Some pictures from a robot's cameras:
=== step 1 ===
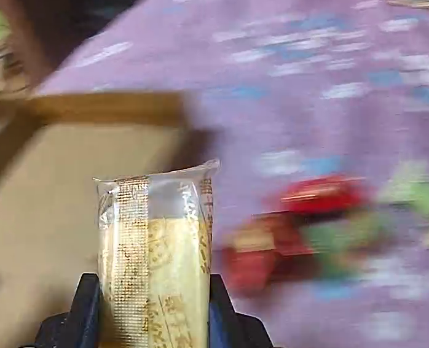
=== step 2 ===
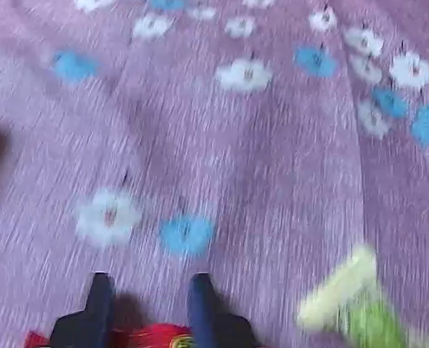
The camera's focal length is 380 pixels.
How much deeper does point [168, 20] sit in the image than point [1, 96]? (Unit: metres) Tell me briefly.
0.037 m, approximately.
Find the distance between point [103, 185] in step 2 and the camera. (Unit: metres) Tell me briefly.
Its depth is about 0.152 m.
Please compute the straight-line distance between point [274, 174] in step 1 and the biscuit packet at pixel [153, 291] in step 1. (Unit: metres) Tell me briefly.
Just about 0.181 m.
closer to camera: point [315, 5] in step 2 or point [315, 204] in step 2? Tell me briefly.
Point [315, 204] in step 2 is closer.
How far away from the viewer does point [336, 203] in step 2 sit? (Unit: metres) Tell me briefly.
Depth: 0.155 m.
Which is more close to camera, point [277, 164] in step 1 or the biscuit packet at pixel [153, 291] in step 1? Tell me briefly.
The biscuit packet at pixel [153, 291] in step 1 is closest.
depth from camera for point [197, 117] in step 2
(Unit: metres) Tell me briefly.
Close to 0.173 m.
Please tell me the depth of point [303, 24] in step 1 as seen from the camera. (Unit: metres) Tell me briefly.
It's about 0.410 m away.
